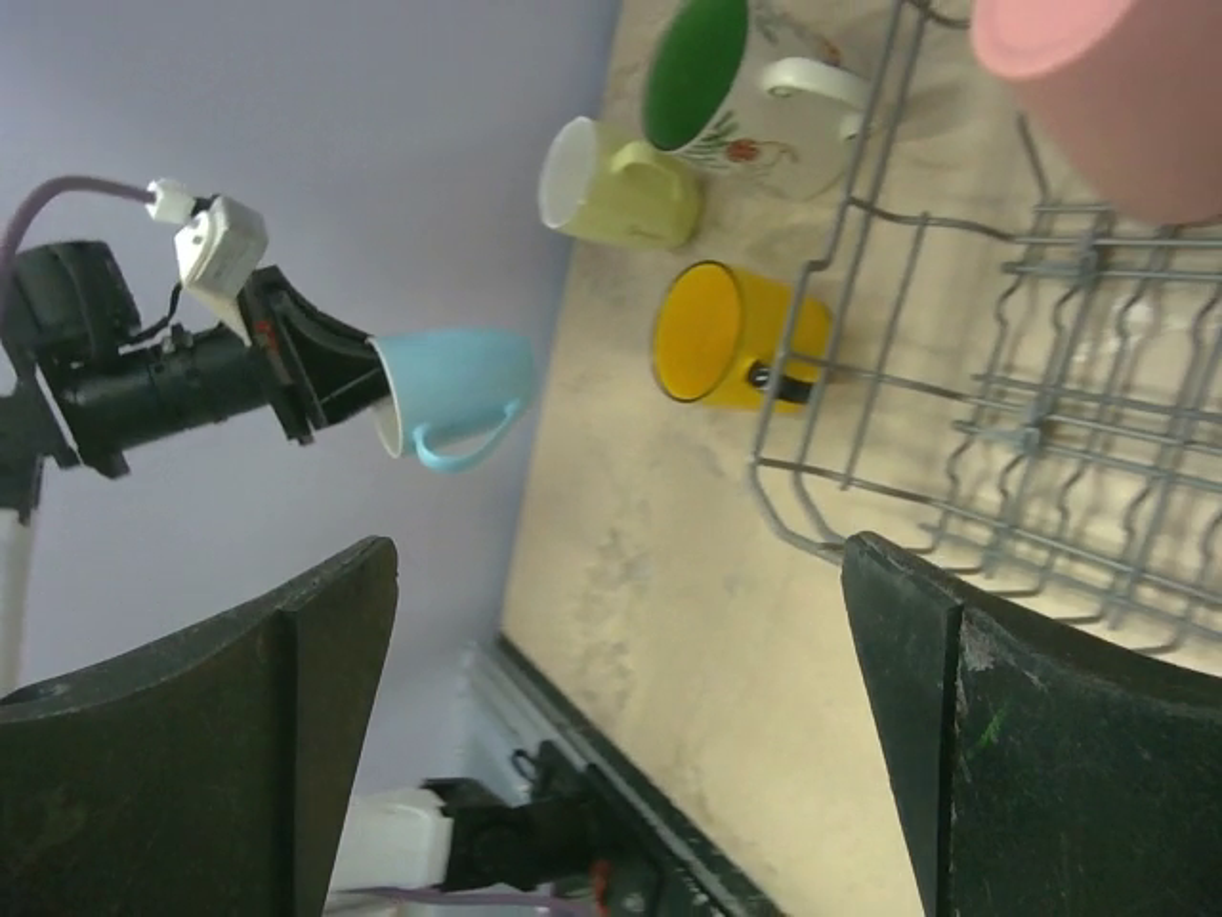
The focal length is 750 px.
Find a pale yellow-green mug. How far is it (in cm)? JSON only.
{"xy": [608, 190], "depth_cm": 54.4}
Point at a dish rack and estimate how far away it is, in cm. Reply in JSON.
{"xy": [1062, 421], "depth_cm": 35.1}
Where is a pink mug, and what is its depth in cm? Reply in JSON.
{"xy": [1117, 77], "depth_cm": 24.3}
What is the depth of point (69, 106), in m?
0.575
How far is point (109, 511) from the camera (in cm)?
64.9
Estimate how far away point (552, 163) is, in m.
0.595
